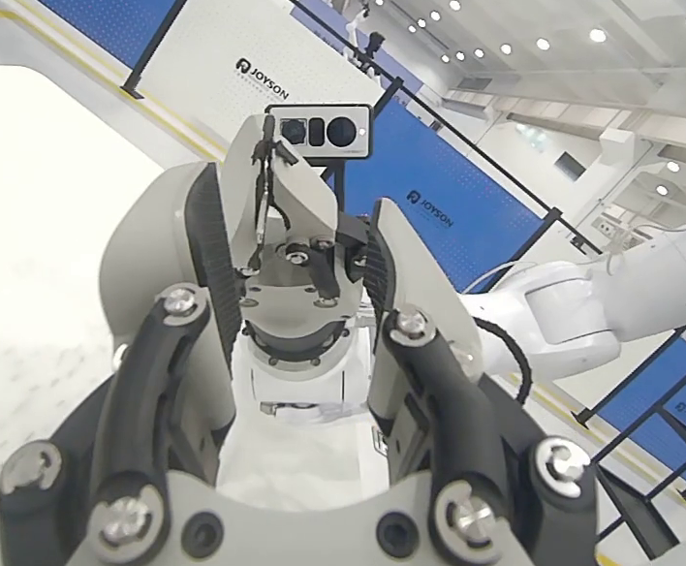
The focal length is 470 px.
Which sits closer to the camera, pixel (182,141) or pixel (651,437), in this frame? pixel (182,141)
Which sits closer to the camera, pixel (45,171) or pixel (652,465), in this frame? pixel (45,171)
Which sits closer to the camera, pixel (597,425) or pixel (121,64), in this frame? pixel (121,64)
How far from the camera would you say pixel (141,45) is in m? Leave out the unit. 2.82
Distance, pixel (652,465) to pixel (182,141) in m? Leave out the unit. 5.69
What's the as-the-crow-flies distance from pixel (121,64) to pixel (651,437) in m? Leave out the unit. 6.18
